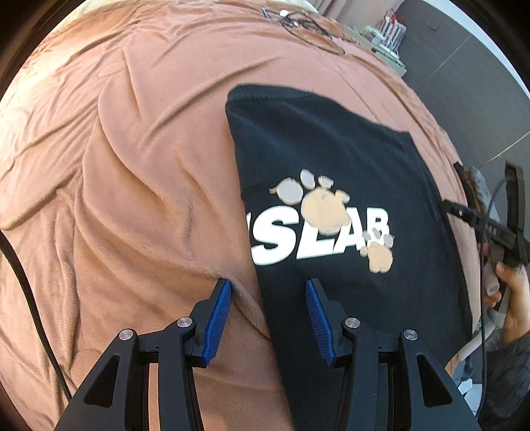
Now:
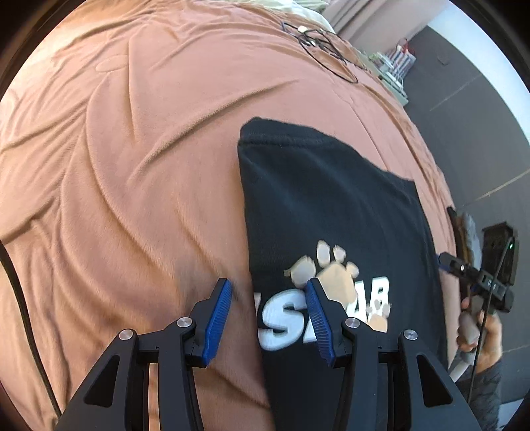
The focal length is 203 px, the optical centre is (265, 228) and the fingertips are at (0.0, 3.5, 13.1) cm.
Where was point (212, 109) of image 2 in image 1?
[203, 87]
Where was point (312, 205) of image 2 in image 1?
[294, 143]
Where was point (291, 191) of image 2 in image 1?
[275, 133]
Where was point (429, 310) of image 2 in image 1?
[442, 253]
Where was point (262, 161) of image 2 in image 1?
[245, 114]
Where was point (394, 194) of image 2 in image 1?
[385, 140]
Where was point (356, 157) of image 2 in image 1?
[337, 108]
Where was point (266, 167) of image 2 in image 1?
[249, 118]
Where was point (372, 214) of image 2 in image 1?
[359, 153]
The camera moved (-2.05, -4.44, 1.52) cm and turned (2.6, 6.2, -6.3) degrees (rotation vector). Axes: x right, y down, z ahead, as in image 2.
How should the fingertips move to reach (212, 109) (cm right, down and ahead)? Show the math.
In image 1: (203, 87)
Lens distortion: too large to triangulate
Estimated depth ≈ 15.7 cm
Right of the camera ≈ -4.8 cm
Down from the camera ≈ -10.7 cm
Offset = (right, down, depth) − fingertips = (-4.8, -10.7, 15.7) − (0.0, 3.5, 13.1) = (-4.8, -14.2, 2.6) cm
Between the fingers? no
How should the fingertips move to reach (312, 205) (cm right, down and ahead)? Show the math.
In image 1: (294, 143)
Lens distortion: too large to triangulate
Estimated depth ≈ 14.8 cm
Right of the camera = (x − centre x) × depth / focal length = (312 − 265) × 14.8 / 203 = 3.4 cm
Down from the camera = (y − centre y) × depth / focal length = (205 − 228) × 14.8 / 203 = -1.7 cm
Offset = (right, down, depth) − fingertips = (3.4, -1.7, 14.8) − (0.0, 3.5, 13.1) = (3.4, -5.2, 1.7) cm
Between the fingers? no
